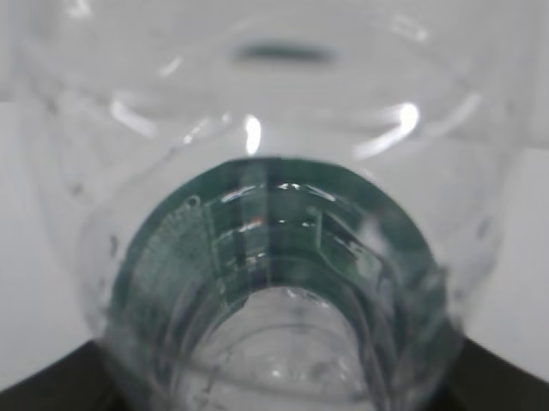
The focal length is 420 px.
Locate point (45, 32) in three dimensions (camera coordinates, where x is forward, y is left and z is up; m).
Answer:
(0.339, 0.185, 0.127)

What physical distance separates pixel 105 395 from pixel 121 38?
0.334 metres

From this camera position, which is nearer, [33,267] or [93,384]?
[93,384]

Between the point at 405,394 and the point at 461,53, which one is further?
the point at 461,53

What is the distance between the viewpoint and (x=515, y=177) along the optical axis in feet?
1.017

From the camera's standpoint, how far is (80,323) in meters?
0.193

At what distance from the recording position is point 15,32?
341 millimetres

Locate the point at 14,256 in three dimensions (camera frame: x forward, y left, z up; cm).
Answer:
(22.3, 13.8, -3.5)

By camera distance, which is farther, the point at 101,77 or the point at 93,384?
the point at 101,77

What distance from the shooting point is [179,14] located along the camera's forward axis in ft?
1.085

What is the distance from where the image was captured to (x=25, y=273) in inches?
8.45

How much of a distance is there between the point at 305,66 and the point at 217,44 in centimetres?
7.4

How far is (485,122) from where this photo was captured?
361mm

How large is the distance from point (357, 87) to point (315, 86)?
35mm

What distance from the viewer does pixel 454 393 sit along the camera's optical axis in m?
0.062

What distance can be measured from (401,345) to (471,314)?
5.72 inches

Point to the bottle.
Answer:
(275, 256)

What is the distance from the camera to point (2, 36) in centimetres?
34.5
